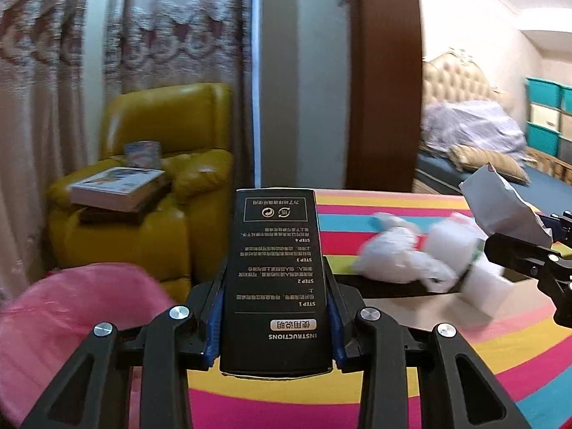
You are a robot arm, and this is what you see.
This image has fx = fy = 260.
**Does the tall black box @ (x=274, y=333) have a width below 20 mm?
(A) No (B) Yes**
(A)

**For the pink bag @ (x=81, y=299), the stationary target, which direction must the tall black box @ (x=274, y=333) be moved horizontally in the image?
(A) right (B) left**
(B)

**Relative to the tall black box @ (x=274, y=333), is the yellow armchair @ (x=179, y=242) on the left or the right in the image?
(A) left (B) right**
(A)

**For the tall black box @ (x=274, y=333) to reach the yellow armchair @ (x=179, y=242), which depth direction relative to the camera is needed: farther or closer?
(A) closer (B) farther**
(B)

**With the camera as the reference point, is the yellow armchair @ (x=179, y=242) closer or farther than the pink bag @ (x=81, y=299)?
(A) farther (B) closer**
(A)

